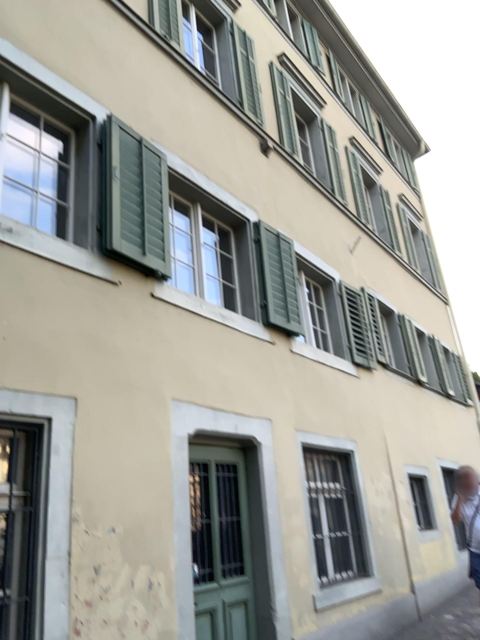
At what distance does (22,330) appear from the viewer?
3221 mm

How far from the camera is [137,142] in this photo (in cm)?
453

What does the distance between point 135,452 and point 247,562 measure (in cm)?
169

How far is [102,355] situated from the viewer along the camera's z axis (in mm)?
3678

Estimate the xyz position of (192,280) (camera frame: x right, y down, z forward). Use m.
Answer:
(-0.43, -0.34, 4.82)

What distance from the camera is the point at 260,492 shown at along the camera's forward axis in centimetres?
481

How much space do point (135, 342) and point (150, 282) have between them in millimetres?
551

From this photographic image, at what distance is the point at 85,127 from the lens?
4484 mm

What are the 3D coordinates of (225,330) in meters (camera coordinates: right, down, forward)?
(-0.15, 0.11, 4.97)

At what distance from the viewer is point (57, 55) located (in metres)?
4.28

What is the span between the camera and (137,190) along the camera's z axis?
4.38 m

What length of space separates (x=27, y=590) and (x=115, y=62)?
4.09 metres

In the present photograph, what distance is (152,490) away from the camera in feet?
12.1

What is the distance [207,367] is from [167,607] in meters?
1.84

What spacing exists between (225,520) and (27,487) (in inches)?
75.5

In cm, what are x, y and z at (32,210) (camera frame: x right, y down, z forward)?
(-148, -77, 382)

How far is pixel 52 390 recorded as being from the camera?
3283 millimetres

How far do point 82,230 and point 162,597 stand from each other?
2618 millimetres

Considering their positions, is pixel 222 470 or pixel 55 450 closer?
pixel 55 450
